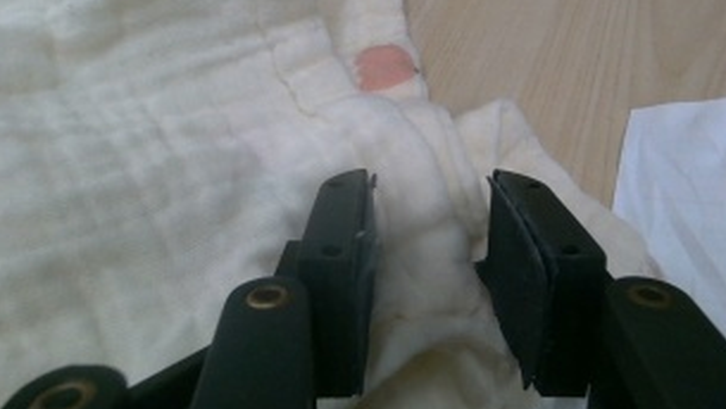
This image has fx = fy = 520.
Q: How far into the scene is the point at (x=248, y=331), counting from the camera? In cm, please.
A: 6.3
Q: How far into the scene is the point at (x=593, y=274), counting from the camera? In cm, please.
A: 6.9
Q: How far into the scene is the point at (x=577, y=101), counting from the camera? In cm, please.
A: 13.8
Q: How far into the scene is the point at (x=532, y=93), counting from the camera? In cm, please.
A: 13.8
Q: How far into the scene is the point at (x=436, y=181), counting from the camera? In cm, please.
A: 9.4
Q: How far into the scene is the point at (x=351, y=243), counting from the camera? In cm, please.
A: 7.5
